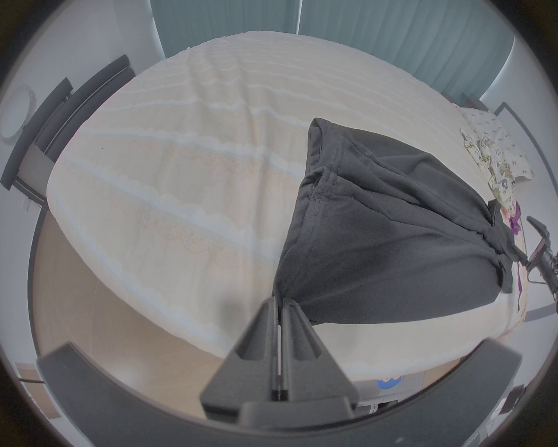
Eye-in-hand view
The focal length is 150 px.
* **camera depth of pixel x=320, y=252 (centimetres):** 10.0
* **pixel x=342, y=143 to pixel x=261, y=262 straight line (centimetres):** 12.1
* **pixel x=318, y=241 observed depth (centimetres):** 10.1
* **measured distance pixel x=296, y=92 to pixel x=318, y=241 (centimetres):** 23.6
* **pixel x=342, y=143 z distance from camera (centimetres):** 11.9
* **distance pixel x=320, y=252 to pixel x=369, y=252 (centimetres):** 4.0
